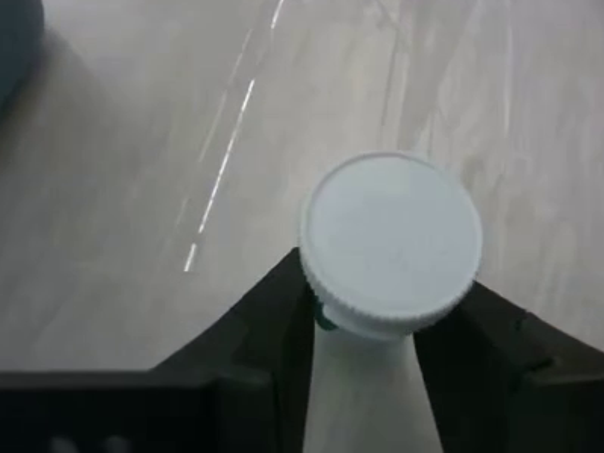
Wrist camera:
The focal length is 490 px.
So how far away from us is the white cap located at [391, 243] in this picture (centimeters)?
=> About 7.6 cm from the camera.
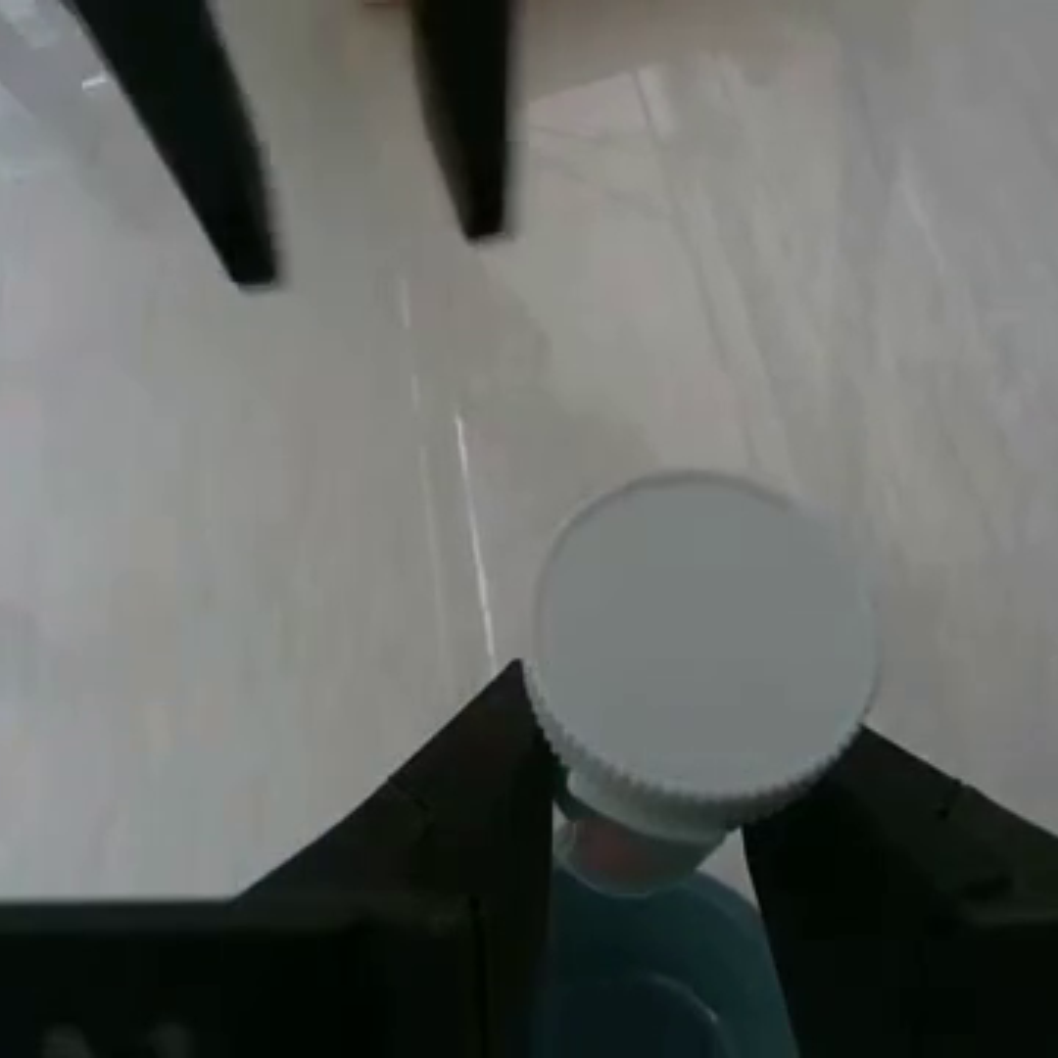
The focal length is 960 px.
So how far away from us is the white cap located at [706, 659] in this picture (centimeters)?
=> About 7.6 cm from the camera.
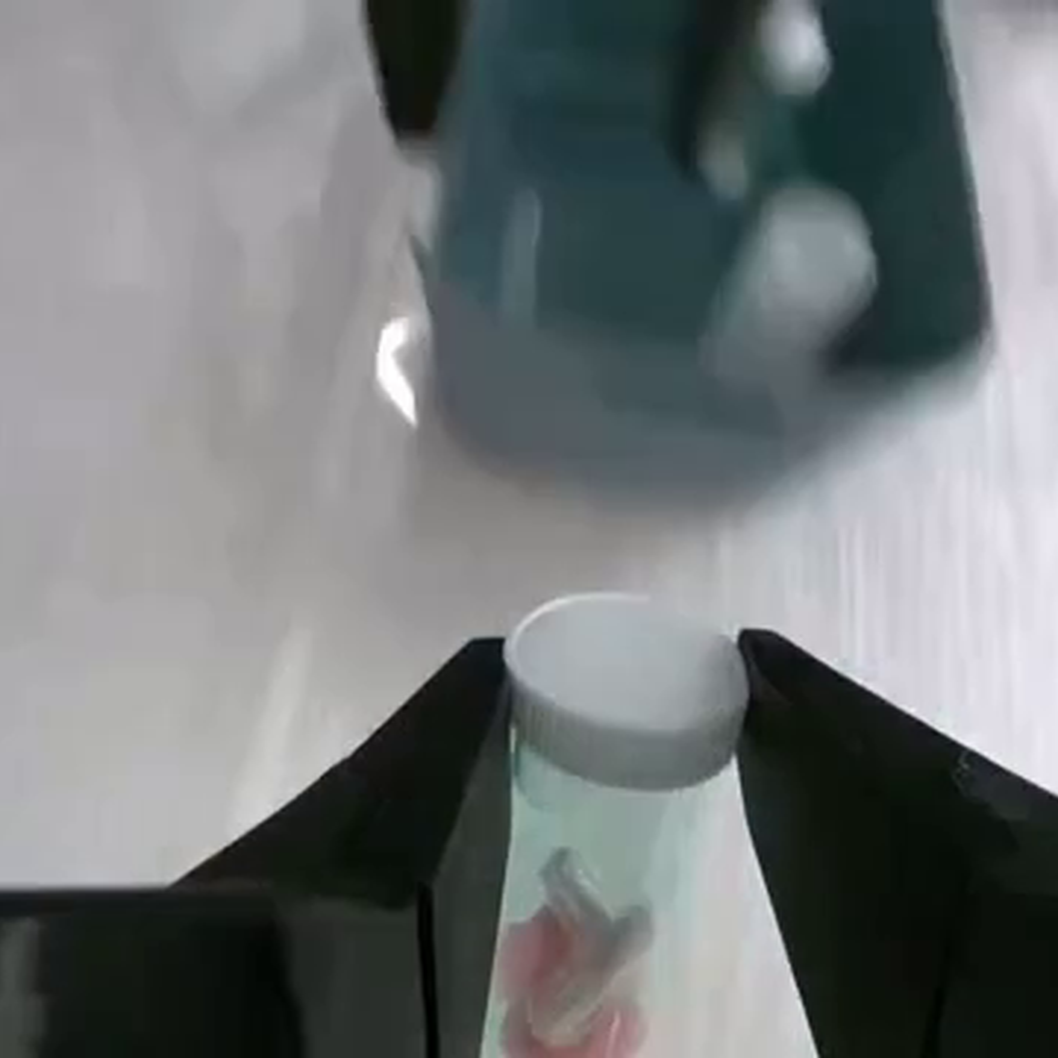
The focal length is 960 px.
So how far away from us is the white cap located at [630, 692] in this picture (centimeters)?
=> About 9.2 cm from the camera.
